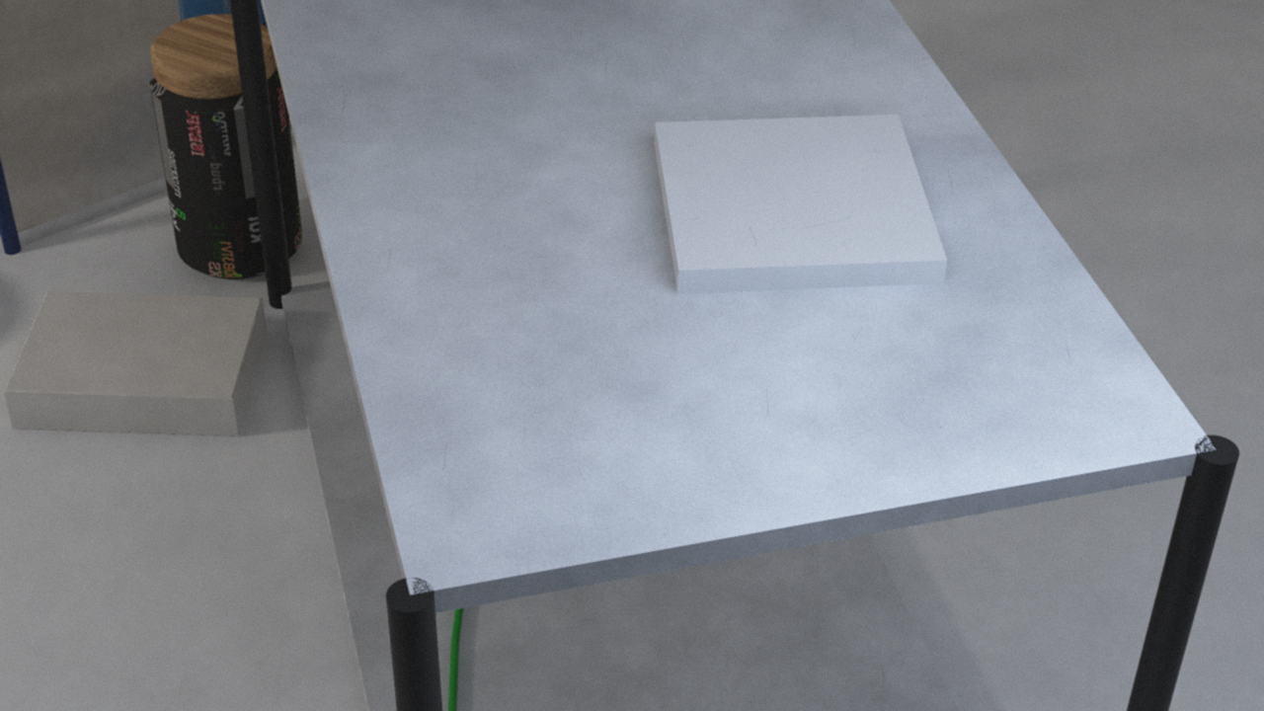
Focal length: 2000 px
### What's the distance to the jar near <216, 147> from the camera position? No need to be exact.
1.02 m

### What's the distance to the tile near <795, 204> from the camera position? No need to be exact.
0.66 m

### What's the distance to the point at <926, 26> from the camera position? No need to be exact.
1.30 m

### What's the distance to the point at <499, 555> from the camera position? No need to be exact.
0.55 m

